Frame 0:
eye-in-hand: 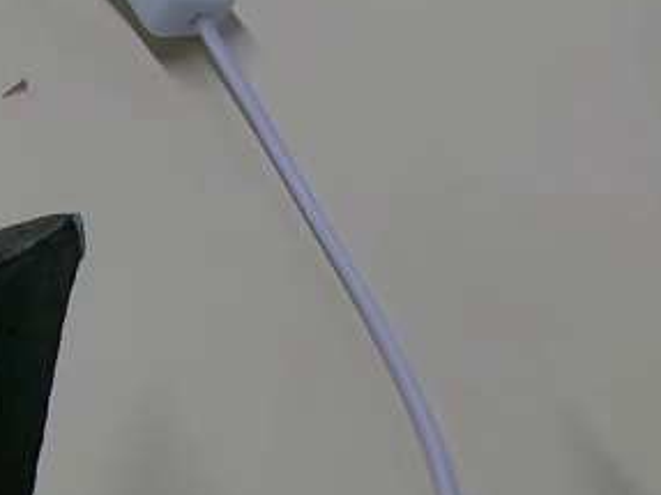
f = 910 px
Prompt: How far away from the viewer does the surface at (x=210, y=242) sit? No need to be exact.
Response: Approximately 192 mm

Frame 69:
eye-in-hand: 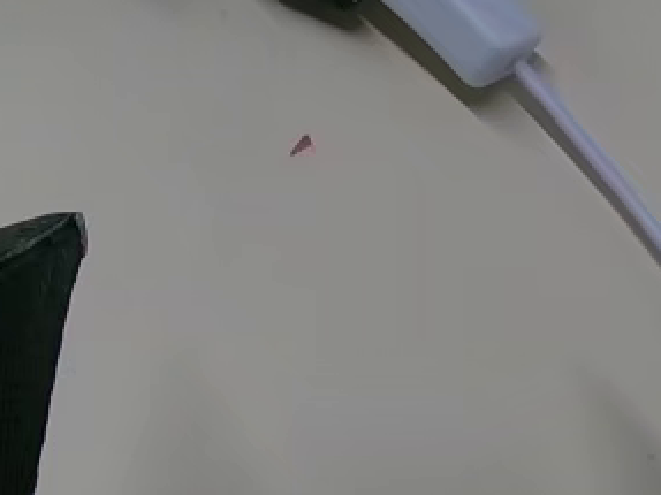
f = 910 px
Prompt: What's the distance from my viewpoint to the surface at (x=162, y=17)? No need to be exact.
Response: Approximately 224 mm

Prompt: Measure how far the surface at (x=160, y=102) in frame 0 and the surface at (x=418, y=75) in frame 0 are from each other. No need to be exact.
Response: Approximately 67 mm

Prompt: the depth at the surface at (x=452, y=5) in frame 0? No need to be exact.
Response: Approximately 251 mm

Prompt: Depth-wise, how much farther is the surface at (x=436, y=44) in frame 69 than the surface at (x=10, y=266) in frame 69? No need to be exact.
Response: Approximately 131 mm

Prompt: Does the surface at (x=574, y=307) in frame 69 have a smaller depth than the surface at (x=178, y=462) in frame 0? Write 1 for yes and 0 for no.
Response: 0

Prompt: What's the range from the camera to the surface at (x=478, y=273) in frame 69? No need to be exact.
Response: Approximately 196 mm

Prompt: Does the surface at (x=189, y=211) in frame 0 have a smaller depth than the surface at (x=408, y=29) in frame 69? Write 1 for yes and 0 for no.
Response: 1

